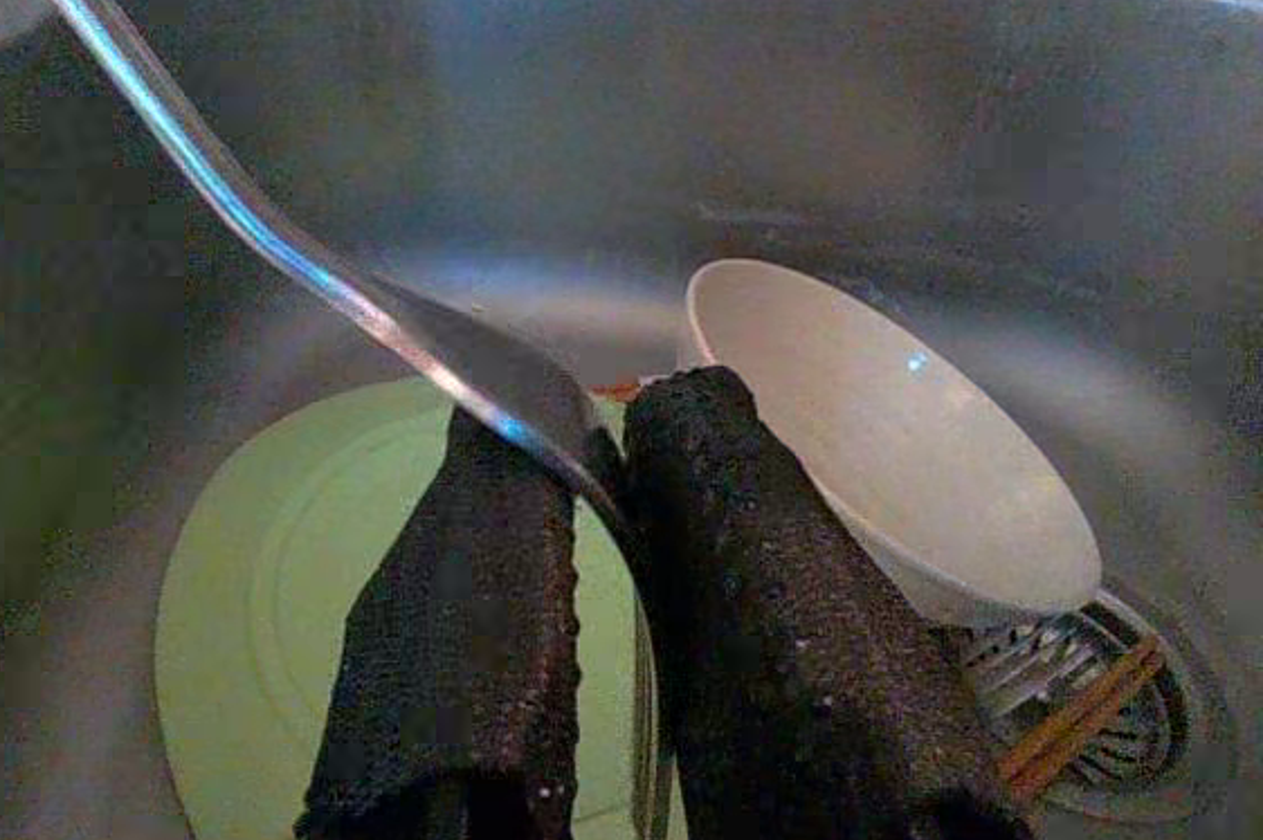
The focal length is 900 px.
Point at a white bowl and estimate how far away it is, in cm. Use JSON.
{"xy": [936, 481], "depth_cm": 31.0}
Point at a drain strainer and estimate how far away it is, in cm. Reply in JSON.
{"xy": [1151, 769], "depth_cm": 28.5}
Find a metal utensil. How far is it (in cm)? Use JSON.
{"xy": [515, 414], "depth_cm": 7.6}
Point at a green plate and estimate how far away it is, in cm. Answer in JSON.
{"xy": [291, 526], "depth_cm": 31.5}
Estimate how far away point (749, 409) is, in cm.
8.5
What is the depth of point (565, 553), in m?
0.068
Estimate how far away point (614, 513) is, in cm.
7.6
